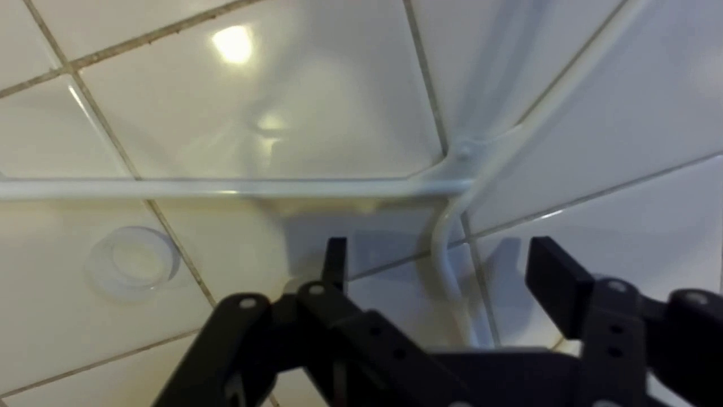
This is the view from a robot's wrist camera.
Q: The point at (513,29) vs the point at (31,328), which is nearer the lens?
A: The point at (513,29).
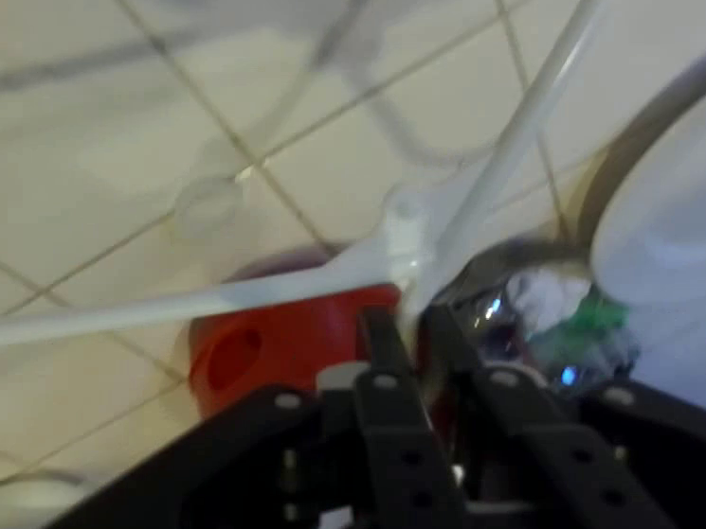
Q: The point at (468,150) vs the point at (176,27), which is nearer the lens?
A: The point at (176,27).
